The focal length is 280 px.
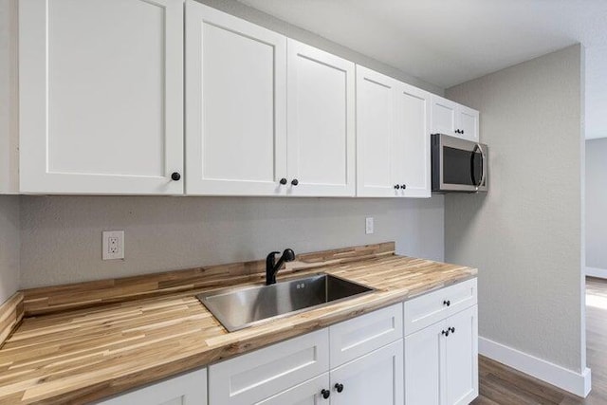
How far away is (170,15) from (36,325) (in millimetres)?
1201

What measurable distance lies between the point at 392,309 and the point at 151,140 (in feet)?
4.03

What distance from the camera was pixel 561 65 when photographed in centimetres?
204

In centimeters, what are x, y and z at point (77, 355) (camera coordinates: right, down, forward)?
(-64, 43, 80)

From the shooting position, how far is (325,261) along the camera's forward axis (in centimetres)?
187

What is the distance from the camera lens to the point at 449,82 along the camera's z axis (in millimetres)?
2645

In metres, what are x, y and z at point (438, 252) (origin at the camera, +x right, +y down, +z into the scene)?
(1.30, 0.49, 2.73)

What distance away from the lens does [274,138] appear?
1.29m

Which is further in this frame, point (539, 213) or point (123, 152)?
point (539, 213)

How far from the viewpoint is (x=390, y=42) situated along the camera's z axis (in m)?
1.98

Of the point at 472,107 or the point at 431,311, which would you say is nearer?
the point at 431,311

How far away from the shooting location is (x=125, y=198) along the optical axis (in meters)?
1.27

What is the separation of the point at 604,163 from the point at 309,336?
621cm

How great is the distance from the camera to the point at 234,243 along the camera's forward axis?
1561 millimetres

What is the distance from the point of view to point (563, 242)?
6.66 feet

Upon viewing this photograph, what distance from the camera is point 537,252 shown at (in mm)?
2166

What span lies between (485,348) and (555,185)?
148 centimetres

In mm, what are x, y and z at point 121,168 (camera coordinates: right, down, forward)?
(-621, -117, 968)

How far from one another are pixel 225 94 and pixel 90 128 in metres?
0.49

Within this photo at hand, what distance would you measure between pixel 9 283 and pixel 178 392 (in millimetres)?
735

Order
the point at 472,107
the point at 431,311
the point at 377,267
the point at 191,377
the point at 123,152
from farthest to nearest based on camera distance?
the point at 472,107, the point at 377,267, the point at 431,311, the point at 123,152, the point at 191,377

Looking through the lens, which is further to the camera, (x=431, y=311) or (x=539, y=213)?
(x=539, y=213)

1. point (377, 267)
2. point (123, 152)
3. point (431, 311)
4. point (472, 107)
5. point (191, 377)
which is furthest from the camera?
point (472, 107)
